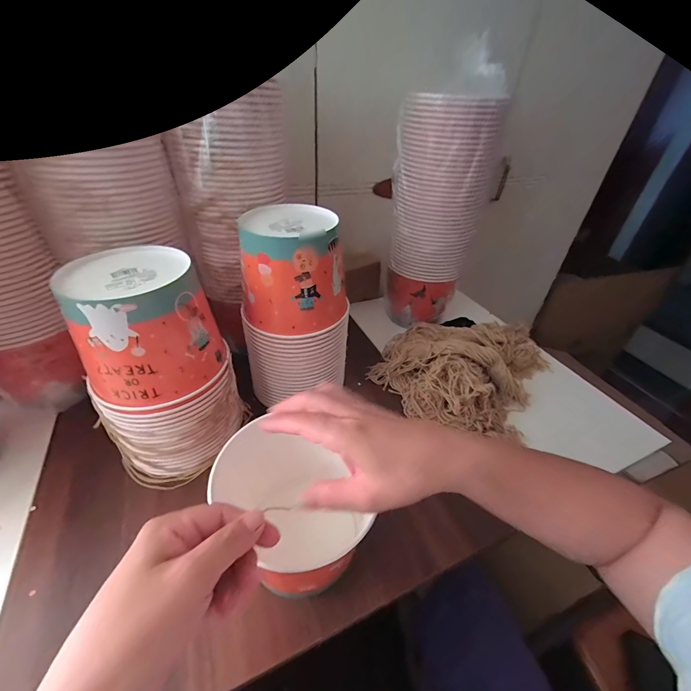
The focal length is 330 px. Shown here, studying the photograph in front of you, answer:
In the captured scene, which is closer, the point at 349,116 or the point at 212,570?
the point at 212,570

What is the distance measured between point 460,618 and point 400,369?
41.1 cm

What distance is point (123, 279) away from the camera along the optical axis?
0.36 meters

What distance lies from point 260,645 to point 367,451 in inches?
10.45

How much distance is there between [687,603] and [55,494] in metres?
0.64

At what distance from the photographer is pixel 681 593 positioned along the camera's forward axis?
0.22 m

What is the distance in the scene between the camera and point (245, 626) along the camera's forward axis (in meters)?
0.34

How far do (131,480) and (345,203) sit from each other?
2.114 ft

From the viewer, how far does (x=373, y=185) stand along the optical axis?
27.97 inches

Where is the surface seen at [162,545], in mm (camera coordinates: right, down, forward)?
(-105, 115, 188)

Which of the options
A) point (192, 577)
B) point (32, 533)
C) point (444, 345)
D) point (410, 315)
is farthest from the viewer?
point (410, 315)

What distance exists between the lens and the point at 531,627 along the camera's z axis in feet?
2.19

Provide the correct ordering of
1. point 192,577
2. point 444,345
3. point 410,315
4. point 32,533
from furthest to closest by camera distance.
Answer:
1. point 410,315
2. point 444,345
3. point 32,533
4. point 192,577

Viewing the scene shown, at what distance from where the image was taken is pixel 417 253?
65.4 cm

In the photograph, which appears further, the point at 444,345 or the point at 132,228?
the point at 444,345

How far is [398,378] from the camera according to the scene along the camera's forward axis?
2.003 ft

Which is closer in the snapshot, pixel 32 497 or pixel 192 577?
pixel 192 577

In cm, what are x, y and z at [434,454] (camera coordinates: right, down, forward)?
(6.2, 7.6, 23.0)

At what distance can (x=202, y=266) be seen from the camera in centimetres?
52.0

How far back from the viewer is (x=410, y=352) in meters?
0.60

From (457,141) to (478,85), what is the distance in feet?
0.41

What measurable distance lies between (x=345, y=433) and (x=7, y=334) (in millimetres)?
537

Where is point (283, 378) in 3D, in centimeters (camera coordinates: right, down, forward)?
(-9.8, 5.3, 52.5)
